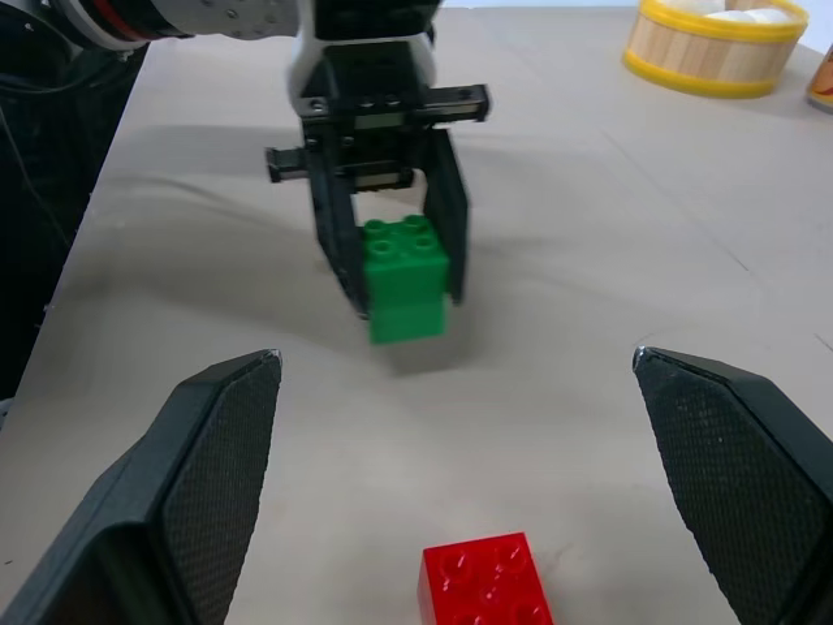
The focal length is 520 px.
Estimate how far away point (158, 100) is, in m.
0.420
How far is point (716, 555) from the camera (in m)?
0.076
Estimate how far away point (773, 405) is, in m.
0.071
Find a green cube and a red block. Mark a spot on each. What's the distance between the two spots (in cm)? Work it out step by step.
Green cube: at (406, 261), depth ≈ 19.4 cm
Red block: at (478, 582), depth ≈ 13.1 cm
Gap across the image ≈ 9.0 cm
Depth gap = 19.4 - 13.1 = 6.3 cm
Total distance = sqrt(gap across the image^2 + depth gap^2) = sqrt(9.0^2 + 6.3^2) = 11.0 cm
